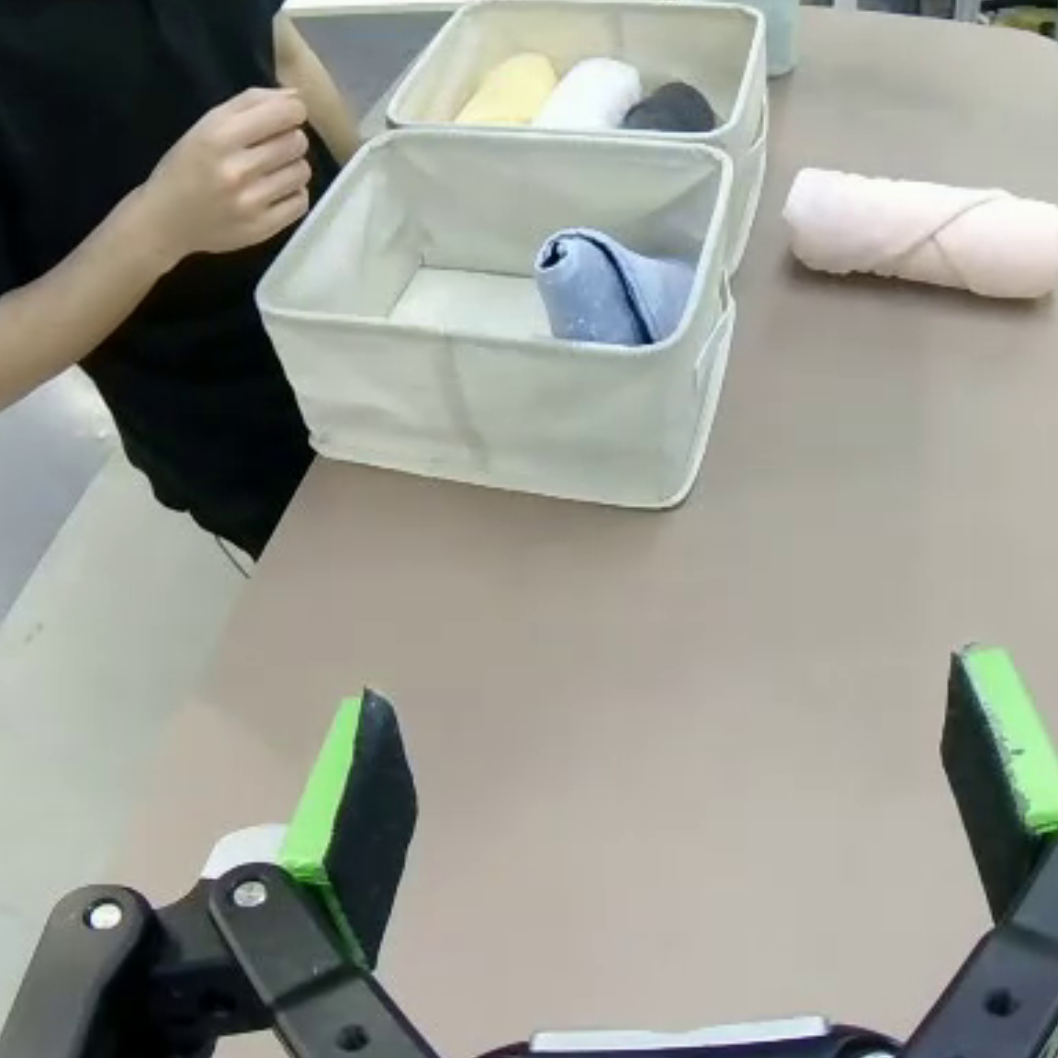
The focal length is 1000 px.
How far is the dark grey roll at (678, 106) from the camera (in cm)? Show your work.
Physical size: about 6.7 cm
Opposite edges: (638, 104), (713, 109)
Size in the image = sqrt((713 - 638)^2 + (109 - 104)^2) = 75 px
Distance = focal length * physical size / size in the image = 1000 * 6.7 / 75 = 89.3 cm
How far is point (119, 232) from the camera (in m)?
0.566
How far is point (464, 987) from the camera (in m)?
0.454
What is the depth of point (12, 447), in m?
2.032
